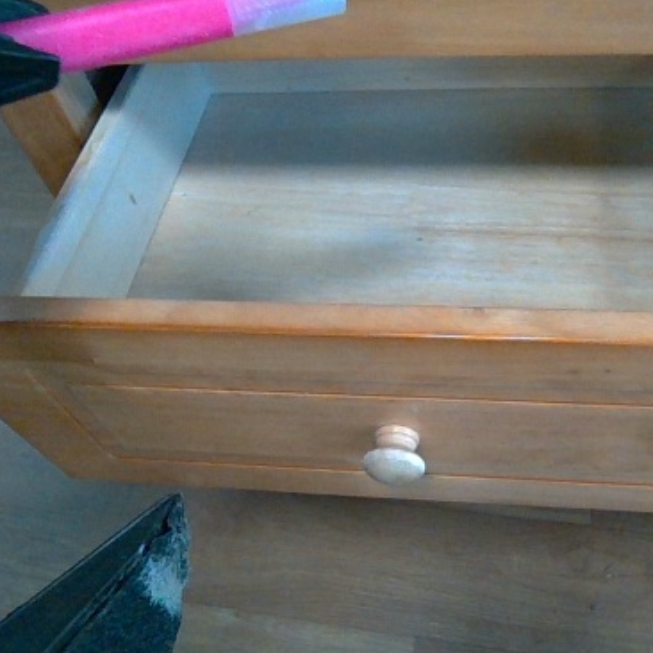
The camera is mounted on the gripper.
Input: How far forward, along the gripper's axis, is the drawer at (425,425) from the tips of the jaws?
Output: The approach depth from the fingertips to the drawer at (425,425) is about 0.156 m.
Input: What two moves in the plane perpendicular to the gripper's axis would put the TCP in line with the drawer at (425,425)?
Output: The in-plane displacement from the gripper axis to the drawer at (425,425) amounts to 0.001 m to the left and 0.098 m down.
